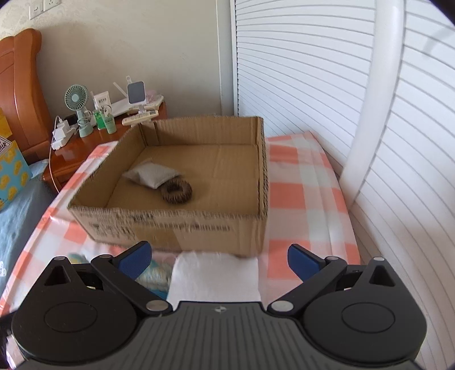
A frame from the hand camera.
Is the brown scrunchie more likely than the cardboard box at [218, 154] to fit entirely within the robot hand?
Answer:
Yes.
If I'm setting the brown scrunchie down, will it need less room than the cardboard box at [218, 154]?
Answer:
Yes.
